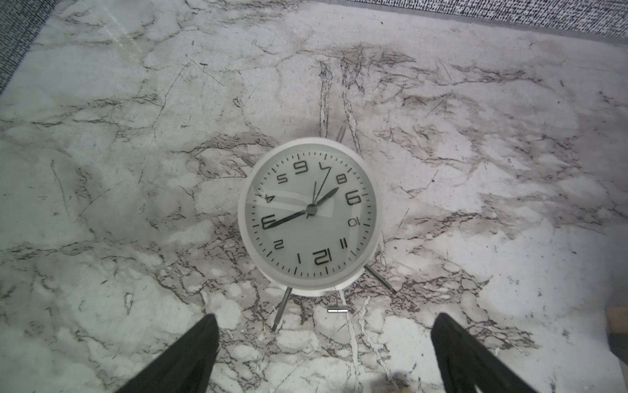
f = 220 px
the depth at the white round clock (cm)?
Around 16.2 cm
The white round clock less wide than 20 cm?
Yes
